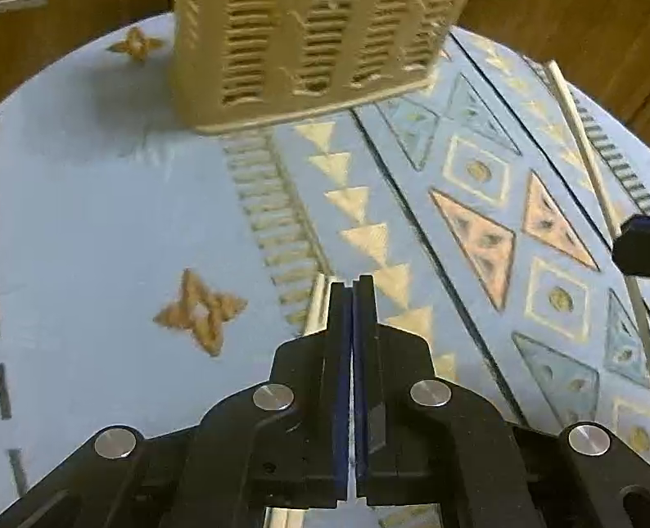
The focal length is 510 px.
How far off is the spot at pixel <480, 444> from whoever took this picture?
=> 7.0 cm
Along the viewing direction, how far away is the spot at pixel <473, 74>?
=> 36.4 cm
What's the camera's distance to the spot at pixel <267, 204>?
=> 26.8 cm
